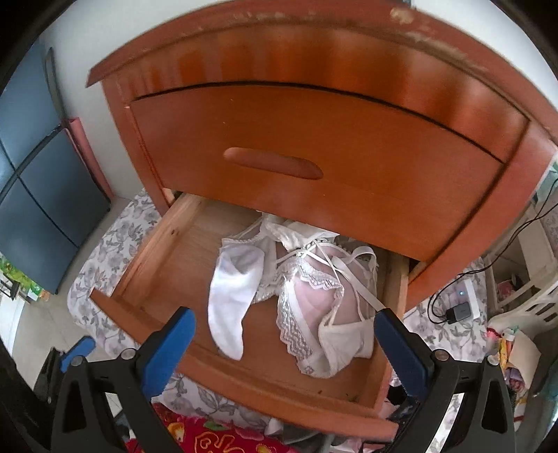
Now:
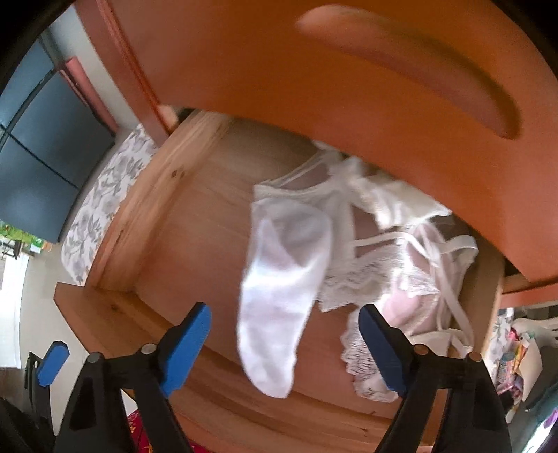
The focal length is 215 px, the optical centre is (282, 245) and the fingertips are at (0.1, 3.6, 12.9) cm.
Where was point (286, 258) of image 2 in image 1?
[234, 270]
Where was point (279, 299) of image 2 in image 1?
[231, 293]
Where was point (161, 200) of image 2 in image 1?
[164, 249]
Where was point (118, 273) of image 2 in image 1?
[134, 294]
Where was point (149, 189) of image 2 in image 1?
[157, 240]
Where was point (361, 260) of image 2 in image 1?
[278, 269]
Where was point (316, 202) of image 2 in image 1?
[257, 244]
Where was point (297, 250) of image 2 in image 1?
[243, 268]
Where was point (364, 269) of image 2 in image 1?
[278, 272]
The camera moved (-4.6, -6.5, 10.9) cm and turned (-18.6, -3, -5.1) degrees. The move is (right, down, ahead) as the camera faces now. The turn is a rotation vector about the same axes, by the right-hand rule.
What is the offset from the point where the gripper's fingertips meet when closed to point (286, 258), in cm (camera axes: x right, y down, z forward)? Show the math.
Same point in image 1: (234, 270)
Lens distortion: small
Without the rotation = (234, 270) rotated by (18.6, 3, 5.1) degrees = (246, 196)
Disparity in y = 196 − 258 = -62 px
Pixels from centre = 196 − 245 = -49 px
Depth = (focal length × move down − pixels from centre × move ahead) / disparity = (215 × (-6.5) − (-49) × 10.9) / (-62) = (-1397.5 − (-534.1)) / (-62) = -863.4 / (-62) = 13.9 cm
Right of the camera = (x − centre x) × depth / focal length = (286 − 282) × 13.9 / 215 = 0.3 cm
Down from the camera = (y − centre y) × depth / focal length = (258 − 245) × 13.9 / 215 = 0.8 cm
Offset = (right, down, depth) − fingertips = (0.3, 0.8, 13.9) − (0.1, 3.6, 12.9) = (0.2, -2.8, 1.0) cm
Between the fingers? no
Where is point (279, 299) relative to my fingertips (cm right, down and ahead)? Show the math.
Same point in image 1: (231, 293)
Lens distortion: small
Without the rotation = (231, 293) rotated by (18.6, 3, 5.1) degrees = (243, 218)
Disparity in y = 218 − 299 = -81 px
Pixels from centre = 218 − 245 = -27 px
Depth = (focal length × move down − pixels from centre × move ahead) / disparity = (215 × (-6.5) − (-27) × 10.9) / (-81) = (-1397.5 − (-294.3)) / (-81) = -1103.2 / (-81) = 13.6 cm
Right of the camera = (x − centre x) × depth / focal length = (279 − 282) × 13.6 / 215 = -0.2 cm
Down from the camera = (y − centre y) × depth / focal length = (299 − 245) × 13.6 / 215 = 3.4 cm
Offset = (right, down, depth) − fingertips = (-0.2, 3.4, 13.6) − (0.1, 3.6, 12.9) = (-0.3, -0.2, 0.7) cm
Between the fingers? maybe
